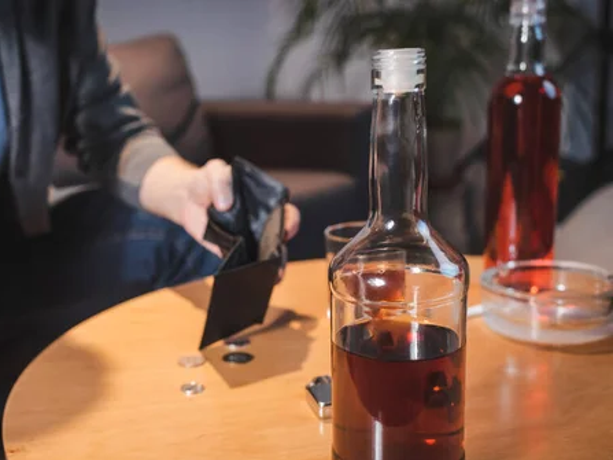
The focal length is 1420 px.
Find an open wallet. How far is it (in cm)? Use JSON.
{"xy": [246, 251], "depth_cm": 126.3}
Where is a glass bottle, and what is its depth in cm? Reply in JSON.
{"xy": [399, 317], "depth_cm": 97.8}
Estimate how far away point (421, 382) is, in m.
0.952
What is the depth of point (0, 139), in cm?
168.5
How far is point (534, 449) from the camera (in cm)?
103.8
